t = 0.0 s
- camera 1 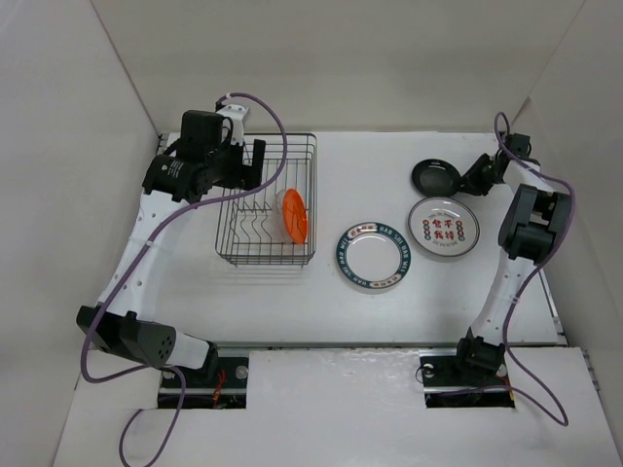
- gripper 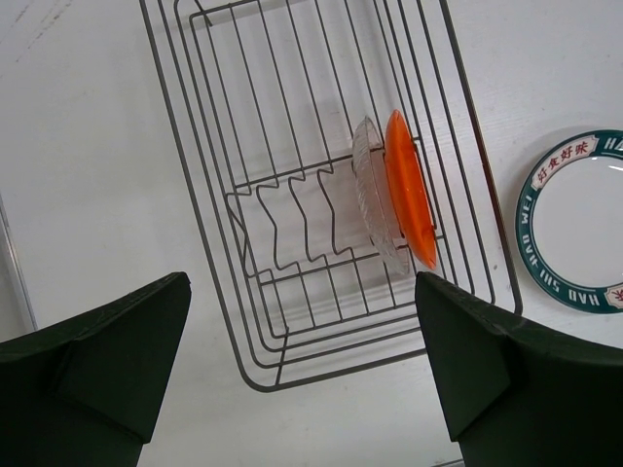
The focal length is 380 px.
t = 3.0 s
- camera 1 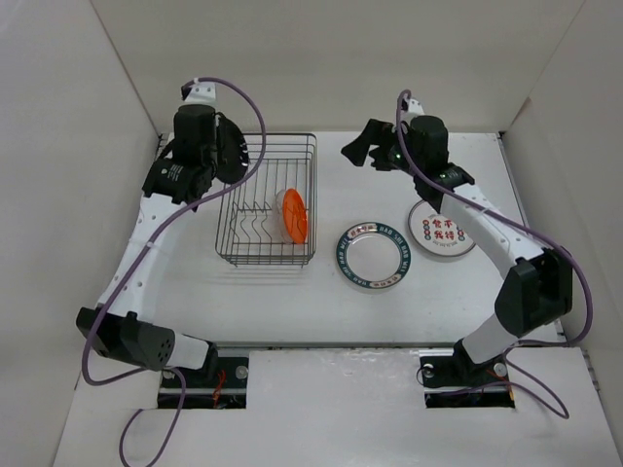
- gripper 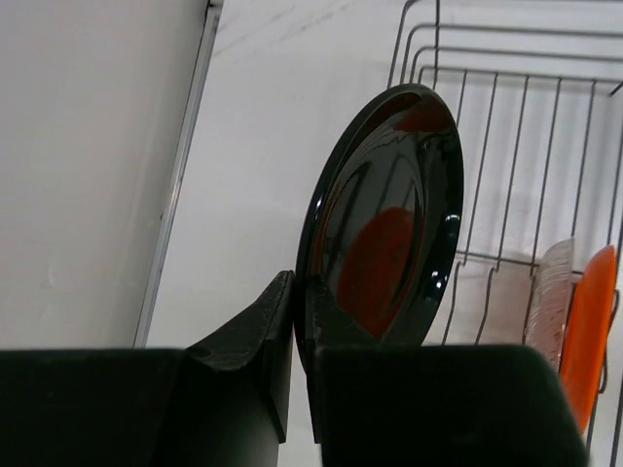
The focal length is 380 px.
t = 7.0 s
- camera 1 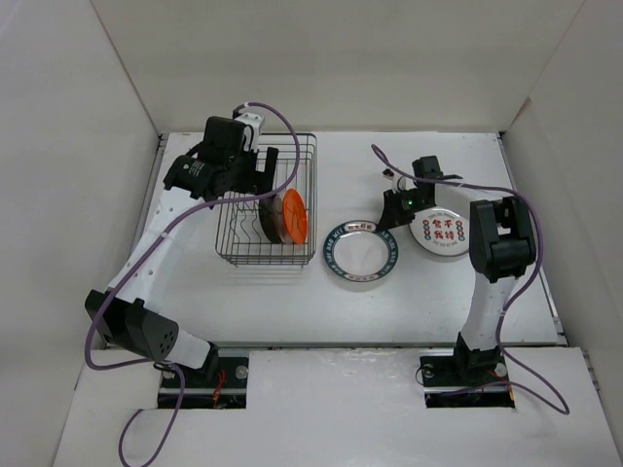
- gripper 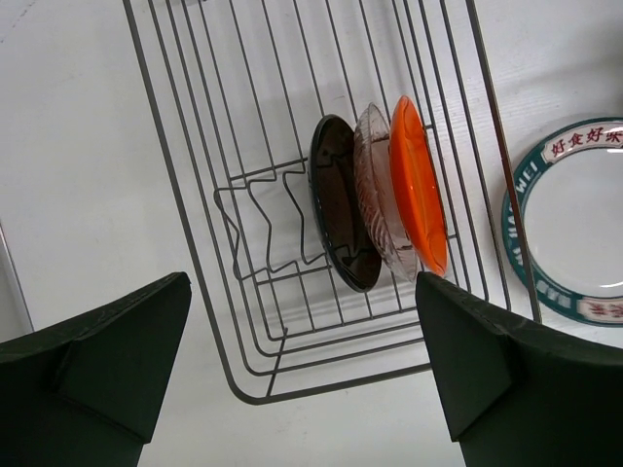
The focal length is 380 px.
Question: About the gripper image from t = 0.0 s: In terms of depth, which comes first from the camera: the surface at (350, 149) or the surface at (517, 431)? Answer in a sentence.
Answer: For the surface at (350, 149) versus the surface at (517, 431), closer to the camera is the surface at (517, 431).

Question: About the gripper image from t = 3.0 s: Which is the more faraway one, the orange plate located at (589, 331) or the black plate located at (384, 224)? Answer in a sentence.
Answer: When the orange plate located at (589, 331) and the black plate located at (384, 224) are compared by camera distance, the farther is the orange plate.

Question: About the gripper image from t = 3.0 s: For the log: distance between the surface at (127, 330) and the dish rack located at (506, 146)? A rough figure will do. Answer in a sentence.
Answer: The actual distance between the surface at (127, 330) and the dish rack located at (506, 146) is close to 0.49 m.

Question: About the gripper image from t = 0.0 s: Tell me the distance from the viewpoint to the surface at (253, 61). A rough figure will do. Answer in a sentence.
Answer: The surface at (253, 61) lies at roughly 0.43 m from the camera.

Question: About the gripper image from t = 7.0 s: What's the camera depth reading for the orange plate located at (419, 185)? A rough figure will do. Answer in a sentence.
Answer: The orange plate located at (419, 185) is at a depth of 0.27 m.

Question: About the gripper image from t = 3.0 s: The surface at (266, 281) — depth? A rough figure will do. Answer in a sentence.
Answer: The camera sees the surface at (266, 281) at a depth of 0.44 m.

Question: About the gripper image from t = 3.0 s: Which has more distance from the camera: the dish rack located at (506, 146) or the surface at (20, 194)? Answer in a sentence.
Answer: Depth comparison of the surface at (20, 194) and the dish rack located at (506, 146): the farther is the dish rack located at (506, 146).

